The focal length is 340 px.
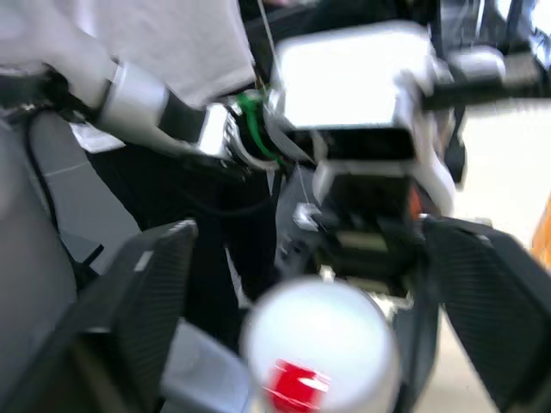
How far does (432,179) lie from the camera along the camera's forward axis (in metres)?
0.14

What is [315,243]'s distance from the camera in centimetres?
15.2

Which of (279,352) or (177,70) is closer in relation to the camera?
(279,352)

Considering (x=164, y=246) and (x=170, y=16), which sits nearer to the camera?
(x=164, y=246)

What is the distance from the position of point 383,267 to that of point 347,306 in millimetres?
53

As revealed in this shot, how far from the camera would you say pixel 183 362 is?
1.404 ft

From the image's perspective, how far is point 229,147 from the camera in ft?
0.99

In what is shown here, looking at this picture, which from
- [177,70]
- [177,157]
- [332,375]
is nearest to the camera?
[332,375]

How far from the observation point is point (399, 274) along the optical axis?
0.15 metres

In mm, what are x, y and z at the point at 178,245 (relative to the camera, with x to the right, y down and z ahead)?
(-25, 11, 88)

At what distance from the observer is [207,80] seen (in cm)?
59.0

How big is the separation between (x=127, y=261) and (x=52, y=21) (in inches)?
9.89

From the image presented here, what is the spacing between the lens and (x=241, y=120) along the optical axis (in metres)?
0.28

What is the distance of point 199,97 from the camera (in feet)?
1.93

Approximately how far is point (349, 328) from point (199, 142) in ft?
0.83

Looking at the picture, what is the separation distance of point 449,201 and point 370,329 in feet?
0.27

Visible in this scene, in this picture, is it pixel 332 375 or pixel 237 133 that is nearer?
pixel 332 375

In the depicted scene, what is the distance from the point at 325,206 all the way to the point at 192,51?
0.50 meters

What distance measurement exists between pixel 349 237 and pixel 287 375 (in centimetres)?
6.9

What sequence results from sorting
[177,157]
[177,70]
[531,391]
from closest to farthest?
[531,391] < [177,157] < [177,70]

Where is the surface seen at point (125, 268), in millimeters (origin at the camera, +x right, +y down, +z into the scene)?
(-31, 14, 69)

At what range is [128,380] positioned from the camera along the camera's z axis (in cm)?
6.4

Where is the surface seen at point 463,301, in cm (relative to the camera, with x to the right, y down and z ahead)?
(4.5, 2.4, 8.1)
